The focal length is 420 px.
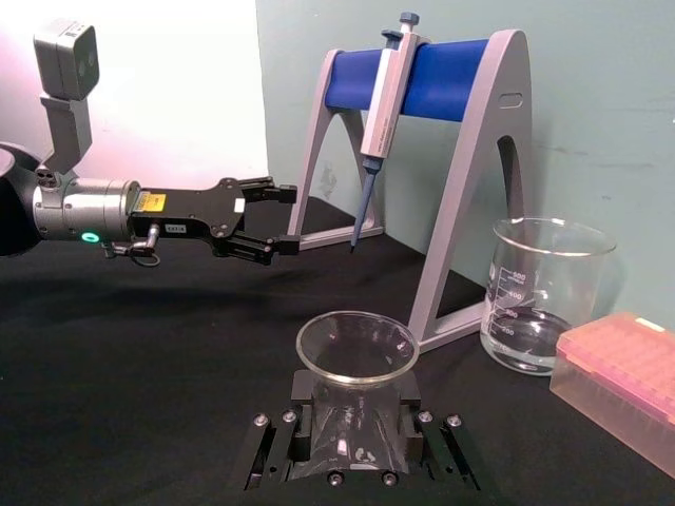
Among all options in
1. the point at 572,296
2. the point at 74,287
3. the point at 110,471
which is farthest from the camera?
the point at 74,287

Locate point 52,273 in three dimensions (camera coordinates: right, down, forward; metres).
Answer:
(-0.375, 0.027, 0.546)

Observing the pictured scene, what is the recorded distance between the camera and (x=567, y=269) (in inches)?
12.52

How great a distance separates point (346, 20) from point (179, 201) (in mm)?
468

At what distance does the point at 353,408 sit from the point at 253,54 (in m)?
1.037

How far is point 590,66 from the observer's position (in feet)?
1.170

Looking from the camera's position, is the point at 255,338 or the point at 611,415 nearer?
the point at 611,415

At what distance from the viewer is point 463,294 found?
49.7 centimetres

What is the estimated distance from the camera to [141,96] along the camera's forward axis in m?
0.939

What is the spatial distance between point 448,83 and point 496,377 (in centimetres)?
26.4

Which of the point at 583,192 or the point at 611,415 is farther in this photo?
the point at 583,192

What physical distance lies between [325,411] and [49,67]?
28.3 centimetres

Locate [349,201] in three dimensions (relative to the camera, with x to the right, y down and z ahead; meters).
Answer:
(0.027, -0.096, 0.777)

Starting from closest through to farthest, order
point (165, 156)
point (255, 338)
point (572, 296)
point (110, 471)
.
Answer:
point (110, 471), point (572, 296), point (255, 338), point (165, 156)

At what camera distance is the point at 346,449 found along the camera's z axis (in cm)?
14.2

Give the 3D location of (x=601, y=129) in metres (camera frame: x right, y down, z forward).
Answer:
(0.232, -0.108, 0.358)

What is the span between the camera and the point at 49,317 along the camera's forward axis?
443 millimetres

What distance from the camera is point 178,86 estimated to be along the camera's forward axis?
3.157 ft

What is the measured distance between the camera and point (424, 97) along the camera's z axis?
1.299ft

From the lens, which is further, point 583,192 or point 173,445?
point 583,192

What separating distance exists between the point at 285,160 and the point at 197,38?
13.25 inches

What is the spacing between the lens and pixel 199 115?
3.293 feet

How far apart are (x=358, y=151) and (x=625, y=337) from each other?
41.8 cm
